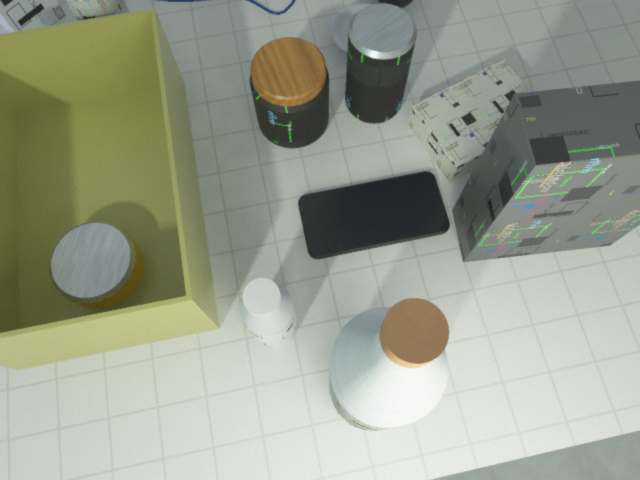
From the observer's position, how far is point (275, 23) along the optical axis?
0.684 m

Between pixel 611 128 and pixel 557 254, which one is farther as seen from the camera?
pixel 557 254

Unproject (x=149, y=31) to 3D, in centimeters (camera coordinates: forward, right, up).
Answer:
(56.4, -17.4, 21.3)

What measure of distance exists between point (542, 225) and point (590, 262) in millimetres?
121

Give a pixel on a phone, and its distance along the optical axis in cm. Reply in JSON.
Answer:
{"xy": [372, 214], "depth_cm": 58.6}

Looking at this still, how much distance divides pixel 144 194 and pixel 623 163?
45.8 cm

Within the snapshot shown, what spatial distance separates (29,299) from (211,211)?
204 millimetres

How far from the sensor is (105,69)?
0.602 meters

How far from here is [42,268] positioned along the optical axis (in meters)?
0.575

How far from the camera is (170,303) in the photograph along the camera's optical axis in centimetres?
44.0

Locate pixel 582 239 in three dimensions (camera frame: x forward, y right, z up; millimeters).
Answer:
(546, 259, 0)

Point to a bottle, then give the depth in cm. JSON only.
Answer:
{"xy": [389, 365], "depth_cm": 27.5}

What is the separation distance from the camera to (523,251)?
561 mm

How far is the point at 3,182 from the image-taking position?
57.9 centimetres

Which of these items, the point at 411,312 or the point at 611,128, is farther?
the point at 611,128

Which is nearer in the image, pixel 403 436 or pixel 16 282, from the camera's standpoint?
pixel 403 436

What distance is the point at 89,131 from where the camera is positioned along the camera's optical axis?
63.1cm

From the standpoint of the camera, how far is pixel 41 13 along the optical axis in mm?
663

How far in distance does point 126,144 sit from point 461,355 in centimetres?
42.8
